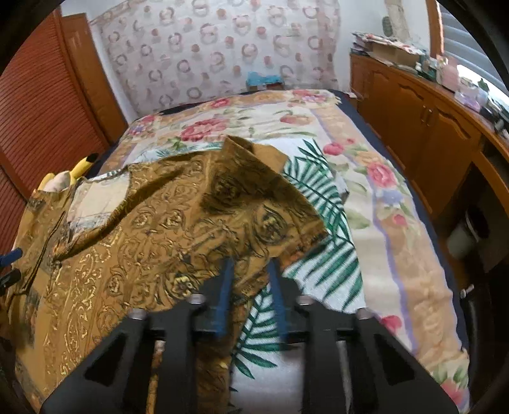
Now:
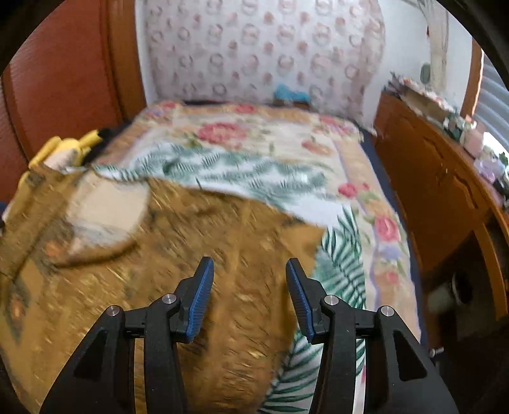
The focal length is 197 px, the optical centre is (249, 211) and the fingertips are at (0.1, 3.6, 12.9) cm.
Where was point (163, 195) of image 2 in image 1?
[141, 174]
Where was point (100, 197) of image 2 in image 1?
[91, 197]
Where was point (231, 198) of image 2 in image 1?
[194, 156]
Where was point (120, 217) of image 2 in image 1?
[108, 203]
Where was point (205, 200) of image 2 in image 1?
[174, 165]
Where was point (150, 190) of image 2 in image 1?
[130, 174]
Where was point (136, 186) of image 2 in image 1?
[119, 177]
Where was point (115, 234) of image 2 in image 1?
[104, 216]
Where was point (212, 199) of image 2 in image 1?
[179, 163]
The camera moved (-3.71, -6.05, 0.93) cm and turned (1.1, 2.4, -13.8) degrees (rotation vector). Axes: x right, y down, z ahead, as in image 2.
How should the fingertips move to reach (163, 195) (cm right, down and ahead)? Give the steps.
Same point in image 1: (141, 174)
Lens distortion: too large to triangulate
Estimated depth ≈ 21.6 cm
Right of the camera ≈ -10.0 cm
Down from the camera ≈ -1.9 cm
From the fingertips = (right, down, depth) - fingertips = (-10.0, -1.9, 21.6) - (0.1, 3.6, 12.9) = (-10.1, -5.5, 8.7) cm
Between the fingers? no
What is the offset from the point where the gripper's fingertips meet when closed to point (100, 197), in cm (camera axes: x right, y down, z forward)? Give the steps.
Same point in image 1: (91, 197)
Lens distortion: too large to triangulate
Estimated depth ≈ 22.3 cm
Right of the camera ≈ -21.4 cm
Down from the camera ≈ -1.9 cm
From the fingertips = (right, down, depth) - fingertips = (-21.4, -1.9, 22.3) - (0.1, 3.6, 12.9) = (-21.5, -5.5, 9.4) cm
Between the fingers? no
